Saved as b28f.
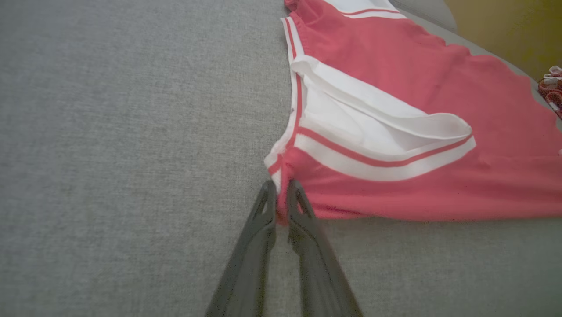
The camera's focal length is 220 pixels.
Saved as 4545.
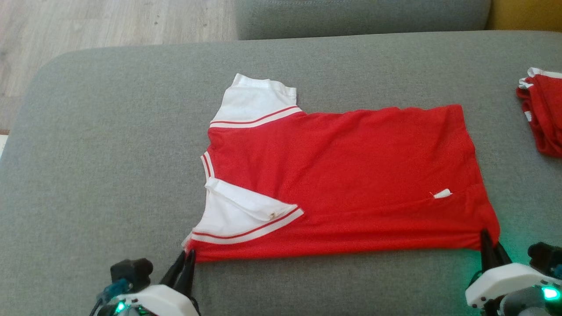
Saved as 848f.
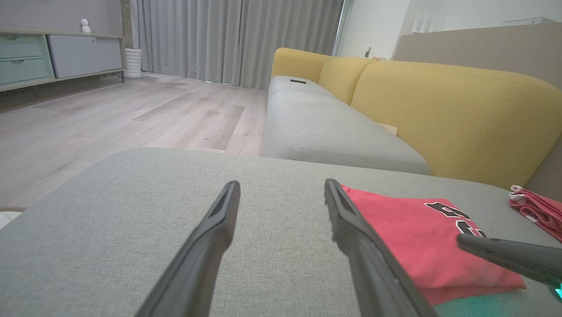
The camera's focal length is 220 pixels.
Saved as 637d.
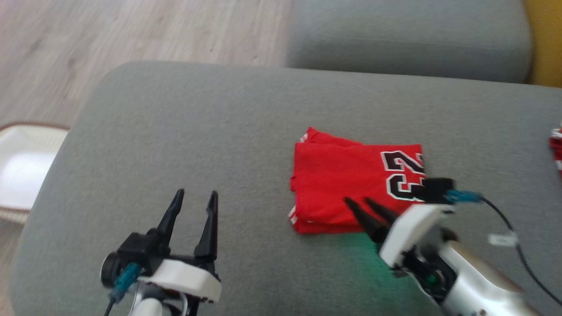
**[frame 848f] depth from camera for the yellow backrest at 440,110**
0.804 meters

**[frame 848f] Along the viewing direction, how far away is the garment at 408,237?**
0.262 meters

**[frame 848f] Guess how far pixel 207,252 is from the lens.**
0.070 meters

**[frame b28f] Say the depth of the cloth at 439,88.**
0.211 meters

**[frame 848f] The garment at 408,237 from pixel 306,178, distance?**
0.193 meters

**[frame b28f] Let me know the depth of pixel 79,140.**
0.104 meters

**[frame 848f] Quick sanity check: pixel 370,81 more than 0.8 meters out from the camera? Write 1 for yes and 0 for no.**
1

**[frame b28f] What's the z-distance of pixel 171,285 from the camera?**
0.094 meters

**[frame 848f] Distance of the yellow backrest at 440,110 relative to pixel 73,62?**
2.649 meters

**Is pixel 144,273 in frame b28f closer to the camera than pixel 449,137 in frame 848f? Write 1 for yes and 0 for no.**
1

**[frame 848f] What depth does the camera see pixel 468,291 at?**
0.229 meters

